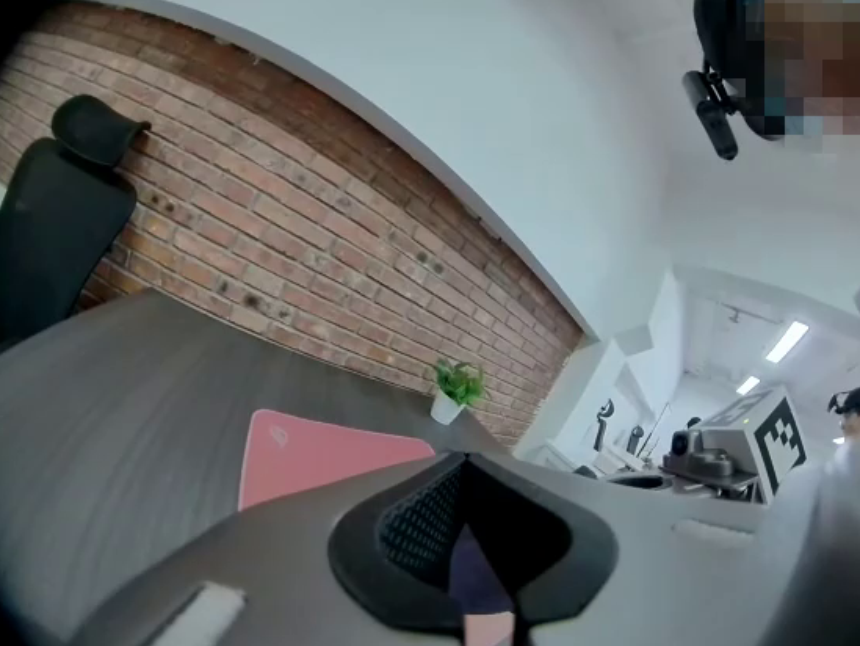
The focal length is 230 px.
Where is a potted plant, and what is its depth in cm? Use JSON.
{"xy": [458, 383], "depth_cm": 77.1}
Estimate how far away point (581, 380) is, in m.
1.33
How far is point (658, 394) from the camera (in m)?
2.94
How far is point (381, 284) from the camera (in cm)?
70.5
